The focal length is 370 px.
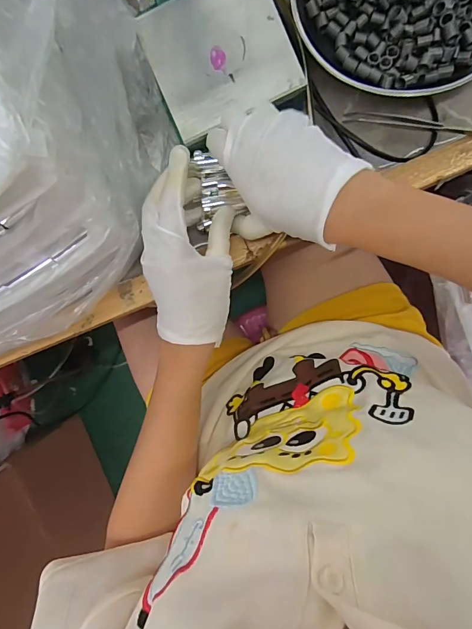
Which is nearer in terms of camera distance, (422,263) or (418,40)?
(422,263)

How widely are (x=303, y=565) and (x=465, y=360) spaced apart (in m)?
0.478

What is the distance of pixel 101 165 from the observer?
28.6cm

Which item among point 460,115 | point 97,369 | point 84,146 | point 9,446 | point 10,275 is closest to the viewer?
point 84,146

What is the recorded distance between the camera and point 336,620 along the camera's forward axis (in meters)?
0.174

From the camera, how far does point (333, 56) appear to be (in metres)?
0.352

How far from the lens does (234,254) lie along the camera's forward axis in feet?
1.183

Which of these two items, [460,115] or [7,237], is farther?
[460,115]

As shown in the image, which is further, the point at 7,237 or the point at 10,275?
the point at 10,275

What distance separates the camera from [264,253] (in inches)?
14.18

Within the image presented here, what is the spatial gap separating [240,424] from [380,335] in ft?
0.613

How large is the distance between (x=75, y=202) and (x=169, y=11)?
0.200 meters

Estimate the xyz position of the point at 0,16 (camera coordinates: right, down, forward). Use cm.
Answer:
(-14.5, -18.3, 22.2)

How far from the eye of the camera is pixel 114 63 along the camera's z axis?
0.331 metres

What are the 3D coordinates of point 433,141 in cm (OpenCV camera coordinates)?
(19.1, -16.9, 35.9)

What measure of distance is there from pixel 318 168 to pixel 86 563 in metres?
0.376

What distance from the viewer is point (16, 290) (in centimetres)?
32.1

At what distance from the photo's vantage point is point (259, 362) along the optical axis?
0.450m

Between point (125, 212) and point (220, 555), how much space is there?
0.866 feet

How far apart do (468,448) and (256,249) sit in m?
0.231

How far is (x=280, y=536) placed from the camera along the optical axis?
0.215m

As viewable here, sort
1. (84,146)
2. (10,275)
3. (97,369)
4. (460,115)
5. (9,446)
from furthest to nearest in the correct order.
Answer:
1. (97,369)
2. (9,446)
3. (460,115)
4. (10,275)
5. (84,146)

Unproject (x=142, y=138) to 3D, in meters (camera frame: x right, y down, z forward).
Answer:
(-0.092, -0.173, 0.360)
